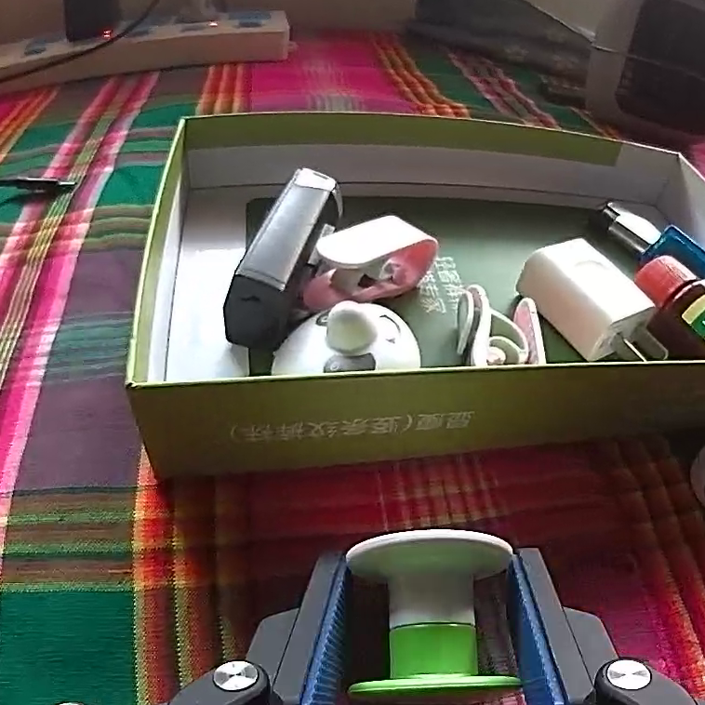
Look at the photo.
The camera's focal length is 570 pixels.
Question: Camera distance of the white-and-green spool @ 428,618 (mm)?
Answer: Depth: 104 mm.

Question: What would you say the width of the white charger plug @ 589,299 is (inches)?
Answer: It measures about 1.7 in.

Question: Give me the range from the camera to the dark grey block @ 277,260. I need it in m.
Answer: Around 0.152 m.

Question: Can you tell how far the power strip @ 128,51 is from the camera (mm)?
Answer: Around 303 mm.

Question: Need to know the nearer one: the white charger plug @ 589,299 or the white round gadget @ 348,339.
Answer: That would be the white round gadget.

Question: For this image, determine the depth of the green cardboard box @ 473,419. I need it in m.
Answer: That's 0.144 m.

